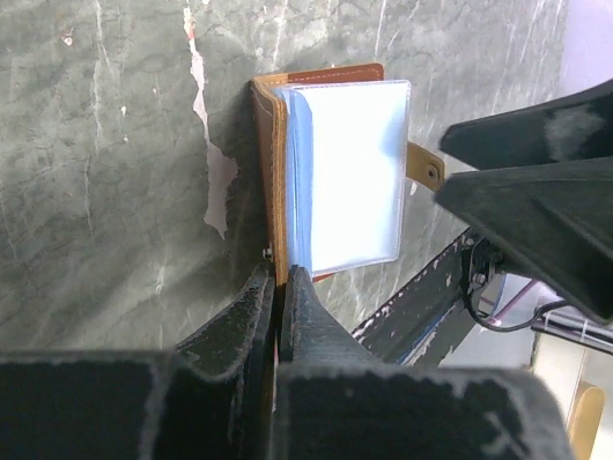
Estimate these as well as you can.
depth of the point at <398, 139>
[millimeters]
Approx. 193 millimeters
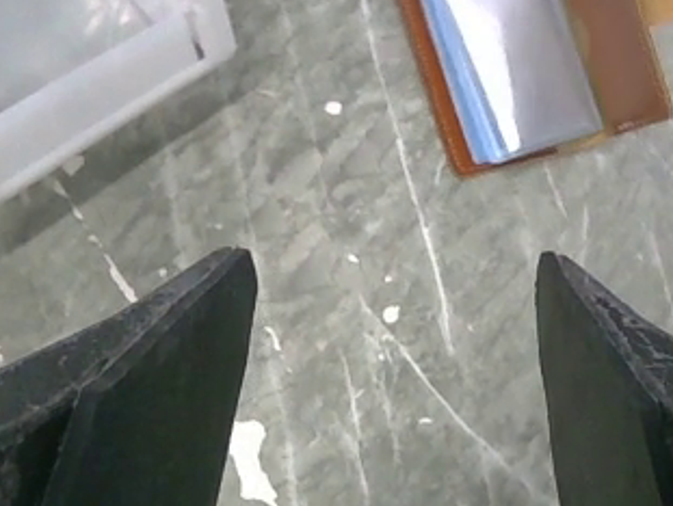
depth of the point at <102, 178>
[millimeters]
Approx. 339 millimeters
